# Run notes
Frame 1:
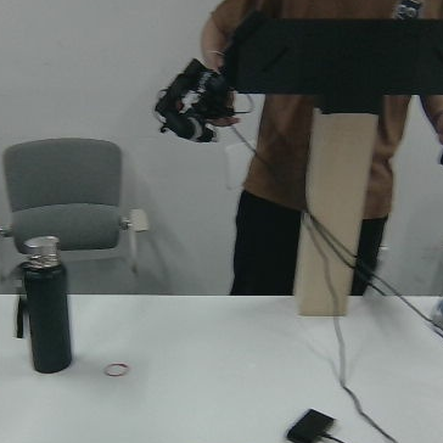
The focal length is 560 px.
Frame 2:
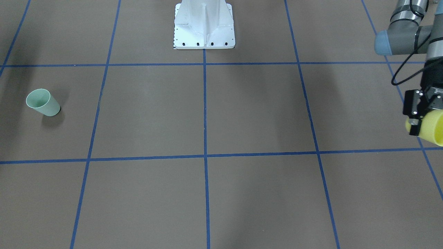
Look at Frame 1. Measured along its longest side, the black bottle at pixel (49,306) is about 0.20 meters.
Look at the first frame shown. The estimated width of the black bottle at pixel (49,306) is 0.06 meters.
